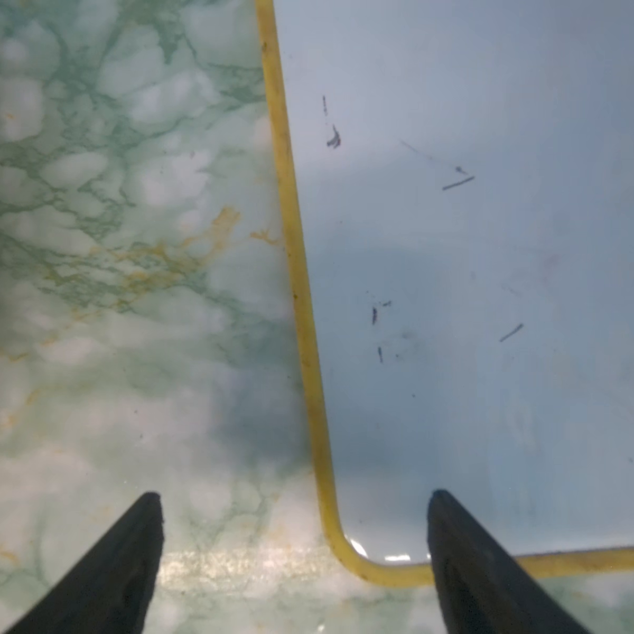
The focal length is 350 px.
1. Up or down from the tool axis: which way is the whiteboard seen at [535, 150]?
Move up.
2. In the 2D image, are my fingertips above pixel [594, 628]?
Yes.
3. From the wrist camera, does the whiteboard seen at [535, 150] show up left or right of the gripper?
My answer: right.
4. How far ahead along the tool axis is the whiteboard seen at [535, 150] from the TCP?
Roughly 0.054 m ahead of the tips.
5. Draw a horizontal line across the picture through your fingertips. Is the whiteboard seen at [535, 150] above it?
Yes.
